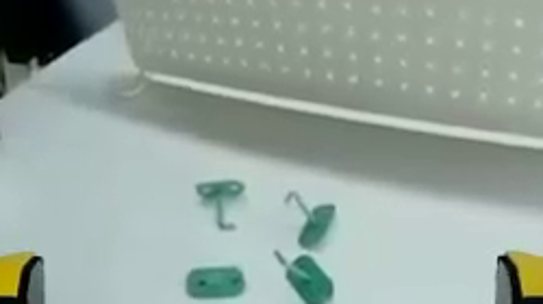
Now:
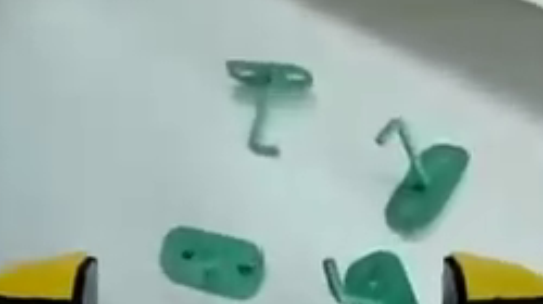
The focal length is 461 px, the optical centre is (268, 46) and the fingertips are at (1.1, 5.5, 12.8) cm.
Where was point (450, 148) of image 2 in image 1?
[328, 205]
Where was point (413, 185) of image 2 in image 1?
[311, 225]
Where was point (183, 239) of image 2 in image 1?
[197, 275]
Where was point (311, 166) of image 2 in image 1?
[256, 230]
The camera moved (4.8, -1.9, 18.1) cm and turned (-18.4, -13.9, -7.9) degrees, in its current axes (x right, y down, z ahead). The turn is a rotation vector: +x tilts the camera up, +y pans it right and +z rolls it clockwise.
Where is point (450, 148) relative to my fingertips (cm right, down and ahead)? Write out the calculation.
Match in image 1: (328, 205)
Lens distortion: too large to triangulate
Depth by eye ≈ 18.4 cm
Right of the camera ≈ 7.8 cm
Down from the camera ≈ 4.4 cm
Offset = (right, down, depth) − fingertips = (7.8, 4.4, 18.4) − (1.1, 5.5, 12.8) = (6.7, -1.1, 5.6) cm
Between the fingers? no
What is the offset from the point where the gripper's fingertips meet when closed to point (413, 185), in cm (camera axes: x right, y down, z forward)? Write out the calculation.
Match in image 1: (311, 225)
Lens distortion: too large to triangulate
Depth by eye ≈ 17.6 cm
Right of the camera ≈ 5.9 cm
Down from the camera ≈ 5.7 cm
Offset = (right, down, depth) − fingertips = (5.9, 5.7, 17.6) − (1.1, 5.5, 12.8) = (4.8, 0.2, 4.8) cm
Between the fingers? no
